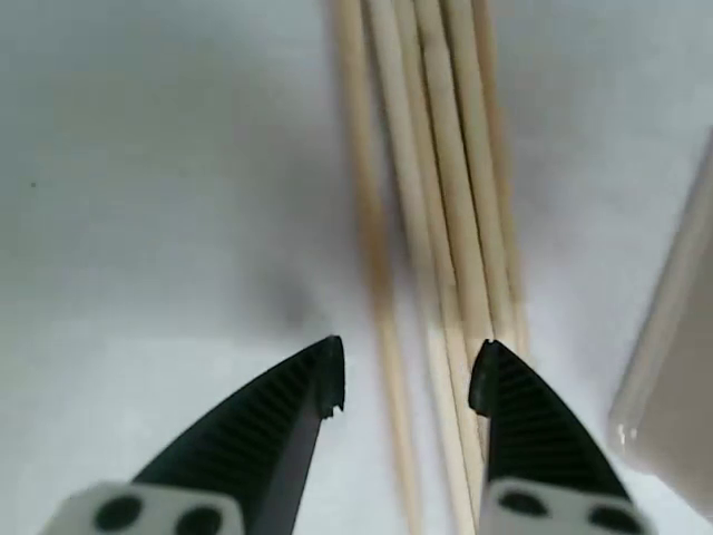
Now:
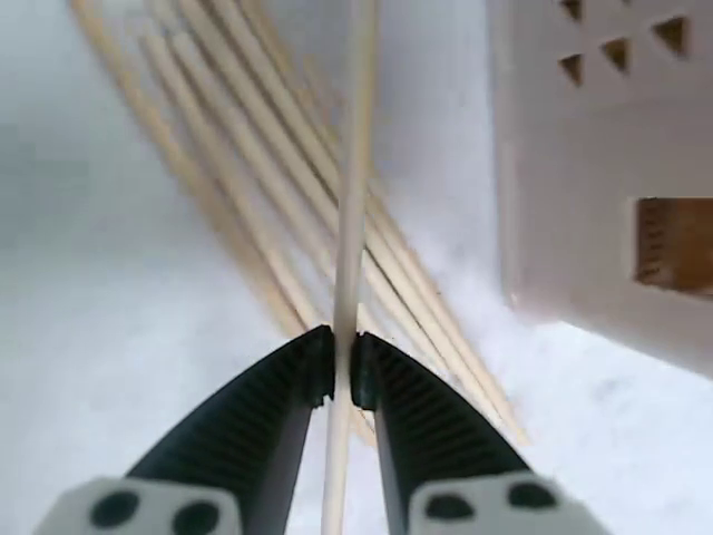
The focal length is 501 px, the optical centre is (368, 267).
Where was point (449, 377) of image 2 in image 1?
hidden
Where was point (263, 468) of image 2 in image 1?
on the gripper
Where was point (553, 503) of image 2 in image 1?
on the gripper
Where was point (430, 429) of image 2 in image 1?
on the gripper
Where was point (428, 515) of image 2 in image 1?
on the gripper
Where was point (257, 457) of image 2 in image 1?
on the gripper
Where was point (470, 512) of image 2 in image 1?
on the gripper
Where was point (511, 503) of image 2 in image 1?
on the gripper
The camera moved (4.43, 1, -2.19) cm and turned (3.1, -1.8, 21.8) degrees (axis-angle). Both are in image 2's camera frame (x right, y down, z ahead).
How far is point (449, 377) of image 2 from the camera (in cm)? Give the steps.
Same point in image 1: hidden, so can't triangulate
Estimated depth ≈ 18.5 cm
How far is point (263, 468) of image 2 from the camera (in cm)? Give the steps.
Same point in image 1: it moves with the camera, so can't triangulate
Estimated depth ≈ 8.4 cm
